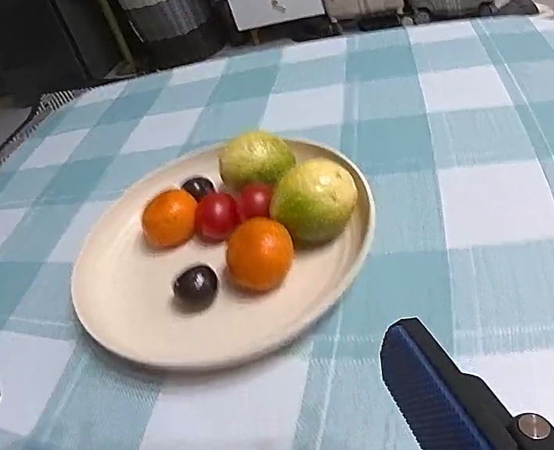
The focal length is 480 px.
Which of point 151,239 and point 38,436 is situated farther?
point 151,239

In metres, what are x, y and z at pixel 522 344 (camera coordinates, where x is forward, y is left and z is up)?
(0.225, -0.131, -0.063)

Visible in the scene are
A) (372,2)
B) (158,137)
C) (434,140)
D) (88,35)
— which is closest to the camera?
(434,140)

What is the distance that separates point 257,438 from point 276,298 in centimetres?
8.8

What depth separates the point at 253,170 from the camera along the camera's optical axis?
0.327m

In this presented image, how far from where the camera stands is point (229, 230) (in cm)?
32.2

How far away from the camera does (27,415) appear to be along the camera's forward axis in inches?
9.96

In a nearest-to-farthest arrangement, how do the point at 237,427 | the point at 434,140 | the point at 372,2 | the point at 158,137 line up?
the point at 237,427, the point at 434,140, the point at 158,137, the point at 372,2

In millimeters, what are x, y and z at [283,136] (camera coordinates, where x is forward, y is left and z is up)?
(430, -7, 79)

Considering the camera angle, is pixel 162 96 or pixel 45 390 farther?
pixel 162 96

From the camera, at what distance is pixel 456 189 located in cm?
32.3

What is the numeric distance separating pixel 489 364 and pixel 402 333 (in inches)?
5.66

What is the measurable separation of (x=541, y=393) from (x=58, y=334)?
29.7 centimetres

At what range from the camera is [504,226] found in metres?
0.287

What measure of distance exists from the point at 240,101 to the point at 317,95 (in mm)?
88

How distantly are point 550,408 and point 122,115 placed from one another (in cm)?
53.9

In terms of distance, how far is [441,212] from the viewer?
0.309 m

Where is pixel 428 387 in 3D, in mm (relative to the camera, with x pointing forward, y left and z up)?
(95, -33, -34)

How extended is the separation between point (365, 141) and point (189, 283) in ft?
0.643

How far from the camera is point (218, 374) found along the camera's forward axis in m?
0.255

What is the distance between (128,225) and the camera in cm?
35.9

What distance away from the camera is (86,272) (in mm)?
309

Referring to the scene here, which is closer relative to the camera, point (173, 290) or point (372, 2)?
point (173, 290)
